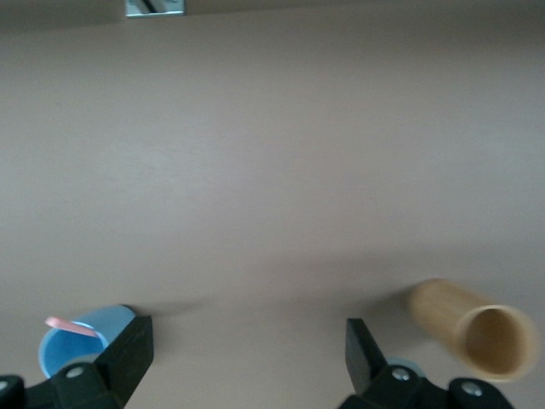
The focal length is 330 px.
lateral gap from the jaws to the blue cup near (63, 347) - Left: 25 cm
planar gripper move to the wooden cup near (492, 336) - Right: 28 cm, down: 13 cm
the pink chopstick left or right of hand - Left
the blue cup near (63, 347) vertical displacement from fingertip boresight, wrist camera - Down: 14 cm
forward gap from the fingertips along the gripper's axis to the wooden cup near (492, 336) - 22 cm
end effector approach distance the blue cup near (63, 347) - 23 cm
